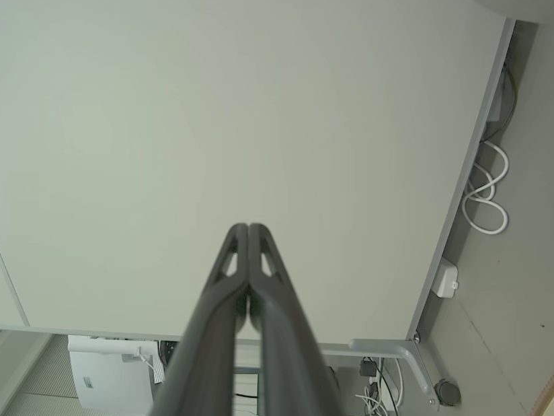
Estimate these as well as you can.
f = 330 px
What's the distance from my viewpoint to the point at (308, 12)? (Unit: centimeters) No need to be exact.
Looks like 62 centimeters.
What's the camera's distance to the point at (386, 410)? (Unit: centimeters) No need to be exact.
Approximately 134 centimeters.
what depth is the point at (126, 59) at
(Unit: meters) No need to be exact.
That's 0.63 meters.
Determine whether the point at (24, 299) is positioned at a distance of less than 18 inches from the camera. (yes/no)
No
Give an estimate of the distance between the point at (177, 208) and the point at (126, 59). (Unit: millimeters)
That's roughly 339 millimeters.
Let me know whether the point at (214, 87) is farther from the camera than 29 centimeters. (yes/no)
Yes
